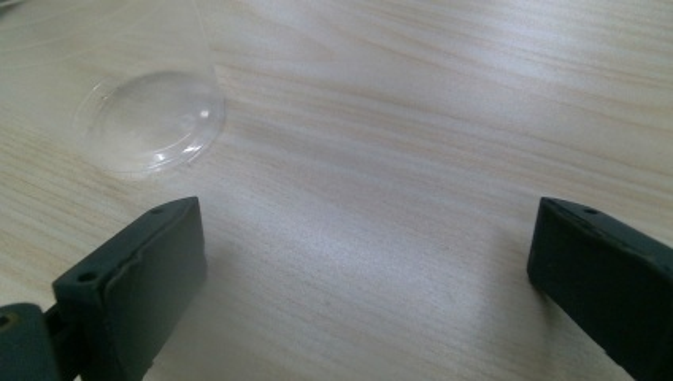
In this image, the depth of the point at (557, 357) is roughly 0.089 meters.
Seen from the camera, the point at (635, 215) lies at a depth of 0.108 meters.
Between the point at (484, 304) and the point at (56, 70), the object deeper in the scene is the point at (56, 70).
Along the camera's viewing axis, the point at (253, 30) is 0.146 meters out.
